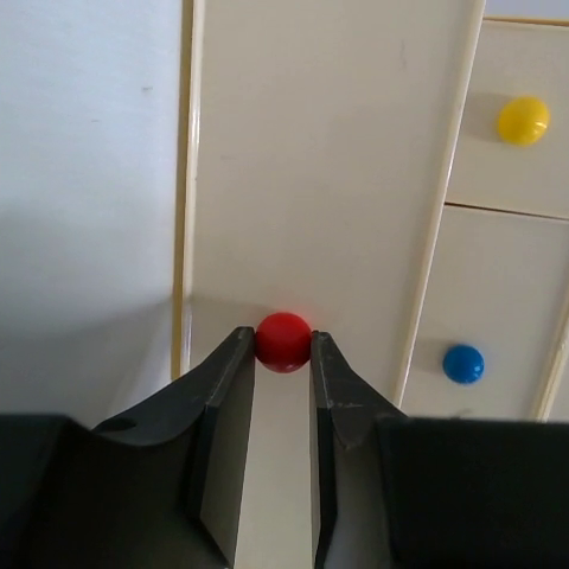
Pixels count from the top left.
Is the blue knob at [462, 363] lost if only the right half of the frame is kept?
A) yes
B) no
B)
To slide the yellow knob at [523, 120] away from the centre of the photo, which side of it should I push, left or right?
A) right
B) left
B)
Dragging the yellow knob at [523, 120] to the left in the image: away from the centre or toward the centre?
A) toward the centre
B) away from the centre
A)
